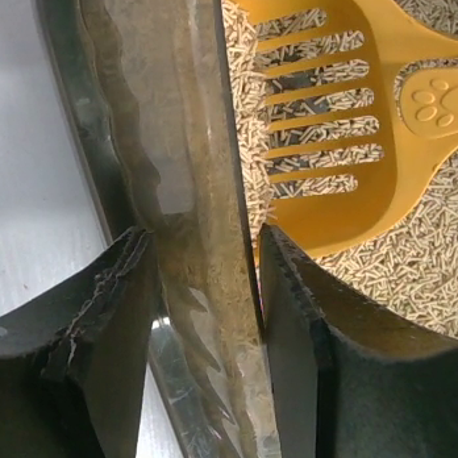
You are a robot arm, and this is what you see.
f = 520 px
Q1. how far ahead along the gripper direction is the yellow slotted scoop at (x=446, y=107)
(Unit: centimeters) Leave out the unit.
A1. 3

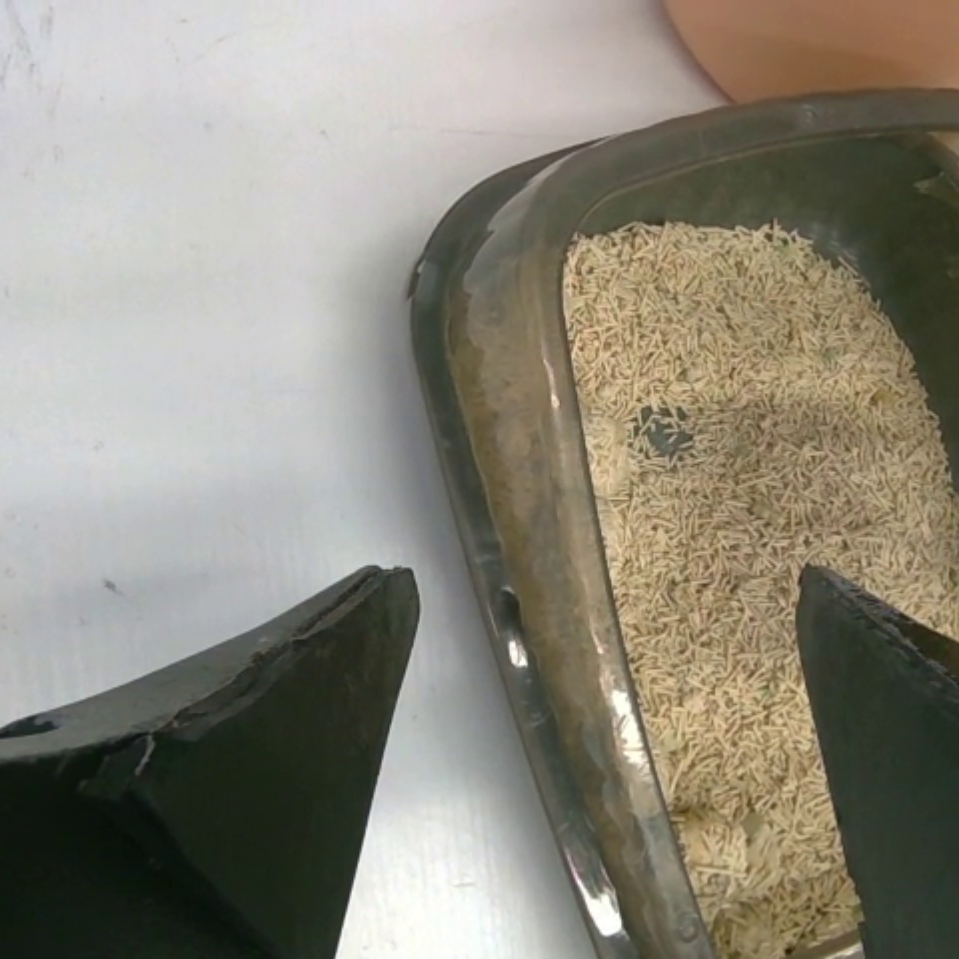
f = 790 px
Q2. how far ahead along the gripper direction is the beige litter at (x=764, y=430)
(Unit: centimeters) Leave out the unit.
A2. 15

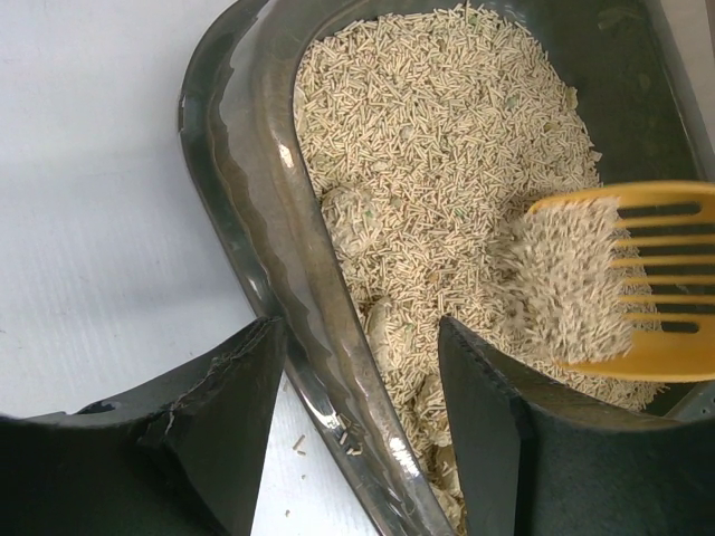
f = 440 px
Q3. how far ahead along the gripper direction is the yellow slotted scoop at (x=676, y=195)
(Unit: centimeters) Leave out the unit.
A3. 10

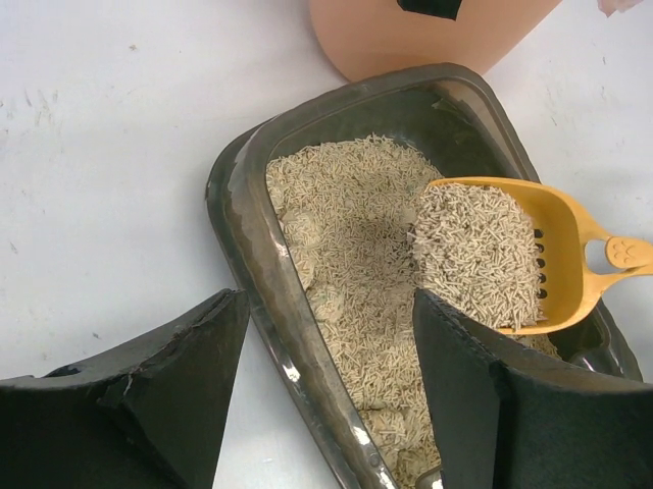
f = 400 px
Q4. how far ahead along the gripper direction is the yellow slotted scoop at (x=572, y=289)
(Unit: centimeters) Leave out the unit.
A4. 6

